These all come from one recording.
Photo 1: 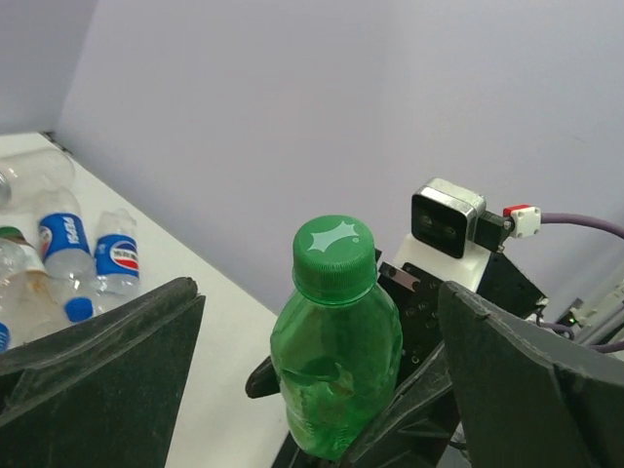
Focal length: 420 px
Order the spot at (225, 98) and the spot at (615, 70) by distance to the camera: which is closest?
the spot at (615, 70)
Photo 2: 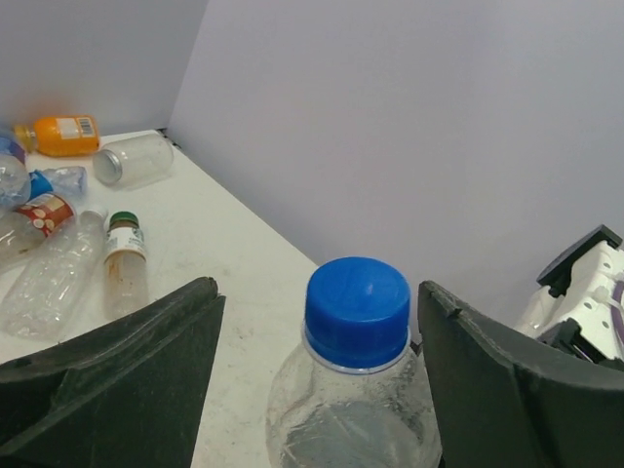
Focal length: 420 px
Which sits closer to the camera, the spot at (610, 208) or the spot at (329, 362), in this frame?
the spot at (329, 362)
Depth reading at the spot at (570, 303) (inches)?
15.6 in
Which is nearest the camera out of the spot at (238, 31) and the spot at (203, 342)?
the spot at (203, 342)
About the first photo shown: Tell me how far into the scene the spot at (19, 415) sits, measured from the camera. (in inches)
2.6 in
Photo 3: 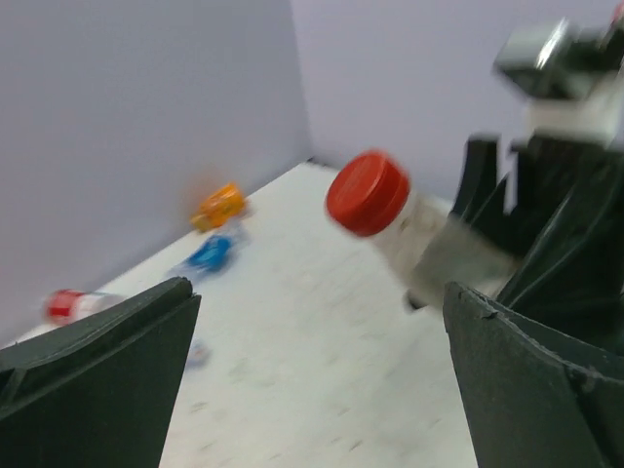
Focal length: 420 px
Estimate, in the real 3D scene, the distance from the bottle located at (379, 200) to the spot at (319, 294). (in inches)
19.6 in
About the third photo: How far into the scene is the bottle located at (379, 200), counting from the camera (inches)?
7.6 in
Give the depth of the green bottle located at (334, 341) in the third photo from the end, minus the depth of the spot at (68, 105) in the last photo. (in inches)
-19.4 in
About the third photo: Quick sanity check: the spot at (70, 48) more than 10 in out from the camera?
yes
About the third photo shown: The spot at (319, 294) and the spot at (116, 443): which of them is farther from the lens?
the spot at (319, 294)
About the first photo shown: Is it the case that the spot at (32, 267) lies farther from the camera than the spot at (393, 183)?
no
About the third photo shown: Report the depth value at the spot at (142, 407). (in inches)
4.3 in
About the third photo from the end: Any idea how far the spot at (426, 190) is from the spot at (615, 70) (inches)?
21.4 in
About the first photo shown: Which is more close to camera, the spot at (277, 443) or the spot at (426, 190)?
the spot at (426, 190)
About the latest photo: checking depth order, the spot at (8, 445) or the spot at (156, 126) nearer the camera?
the spot at (8, 445)
